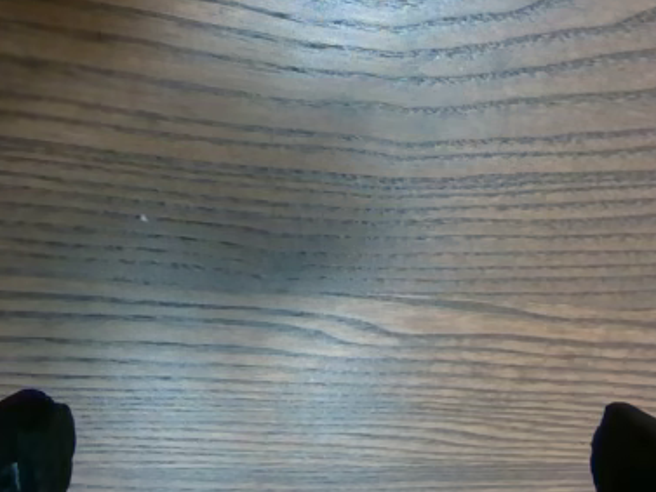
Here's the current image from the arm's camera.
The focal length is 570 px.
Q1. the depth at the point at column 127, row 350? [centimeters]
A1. Close to 17.4 cm.

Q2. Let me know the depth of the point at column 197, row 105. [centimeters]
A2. Close to 14.7 cm.

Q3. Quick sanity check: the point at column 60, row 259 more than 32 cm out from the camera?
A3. no

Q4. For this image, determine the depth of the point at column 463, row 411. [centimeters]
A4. Somewhere near 21.0 cm.

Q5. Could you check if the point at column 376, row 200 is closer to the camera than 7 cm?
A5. no

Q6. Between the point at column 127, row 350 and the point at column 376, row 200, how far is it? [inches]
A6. Looks like 3.5 in.

